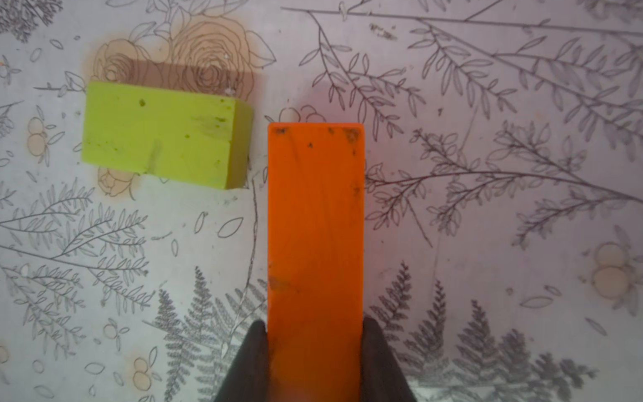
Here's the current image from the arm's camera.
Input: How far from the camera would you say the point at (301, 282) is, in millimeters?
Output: Maybe 82 millimeters.
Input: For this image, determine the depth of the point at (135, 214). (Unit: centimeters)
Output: Estimated at 11.9 centimeters.
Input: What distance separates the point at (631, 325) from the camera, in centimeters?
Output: Looks like 9.4 centimeters.
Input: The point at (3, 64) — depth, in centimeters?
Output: Estimated at 12.2 centimeters.
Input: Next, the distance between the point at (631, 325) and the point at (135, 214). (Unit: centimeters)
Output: Estimated: 18.1 centimeters.
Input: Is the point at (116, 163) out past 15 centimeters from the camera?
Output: No.
